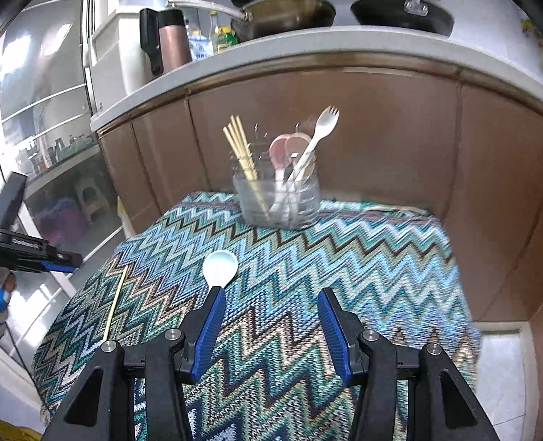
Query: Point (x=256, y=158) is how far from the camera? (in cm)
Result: Somewhere near 40.5 cm.
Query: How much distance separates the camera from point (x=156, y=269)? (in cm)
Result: Approximately 33.6 cm.
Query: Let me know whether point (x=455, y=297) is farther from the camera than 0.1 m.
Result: Yes
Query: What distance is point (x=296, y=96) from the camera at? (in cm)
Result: That's 36.5 cm.
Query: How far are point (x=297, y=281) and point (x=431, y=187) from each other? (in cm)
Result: About 32.1 cm.
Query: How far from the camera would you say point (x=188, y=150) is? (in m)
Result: 0.529 m.
